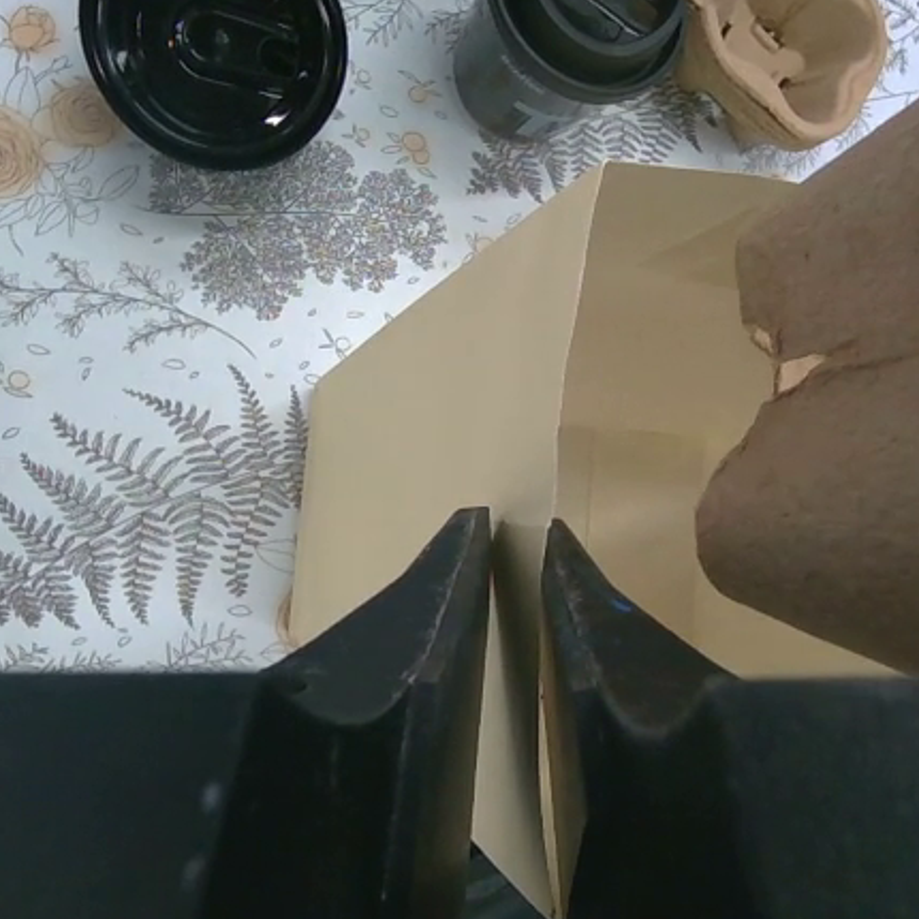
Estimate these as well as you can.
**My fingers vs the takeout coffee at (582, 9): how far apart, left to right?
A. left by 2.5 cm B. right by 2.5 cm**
B.

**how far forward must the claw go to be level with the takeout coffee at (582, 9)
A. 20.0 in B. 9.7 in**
B.

